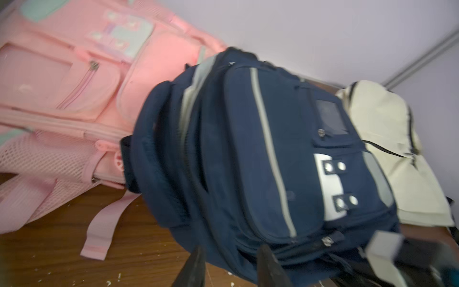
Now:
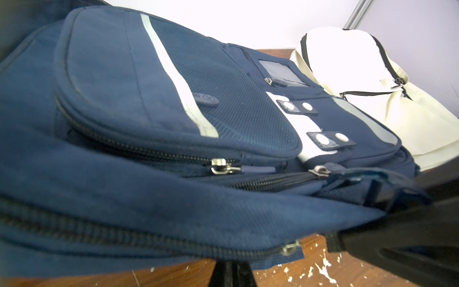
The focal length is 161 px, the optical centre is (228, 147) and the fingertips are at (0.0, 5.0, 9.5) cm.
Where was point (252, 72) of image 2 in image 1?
[310, 122]
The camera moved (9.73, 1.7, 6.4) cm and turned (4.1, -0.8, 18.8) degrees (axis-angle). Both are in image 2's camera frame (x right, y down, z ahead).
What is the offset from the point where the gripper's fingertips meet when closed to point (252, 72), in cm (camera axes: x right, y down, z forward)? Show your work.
In image 1: (310, 122)
Lens distortion: small
Corrected for the turn = (310, 122) rotated by (-4.1, 0.8, -18.8) degrees = (301, 108)
Disparity in x = 301 - 252 = 49 px
Pixels from centre = 301 - 228 = 73 px
Depth = (focal length * move right - pixels from centre * move ahead) / disparity = (161 * 9.73 - 73 * 6.4) / 49 = (1566.53 - 467.2) / 49 = 1099.33 / 49 = 22.4 cm
Right of the camera ≈ 3.3 cm
Down from the camera ≈ -9.8 cm
From the fingertips = (right, down, depth) - fingertips = (3.3, -9.8, 22.4) - (0.0, 5.0, 9.5) = (3.3, -14.8, 12.9) cm
Would closing now pinch that exact spot? no
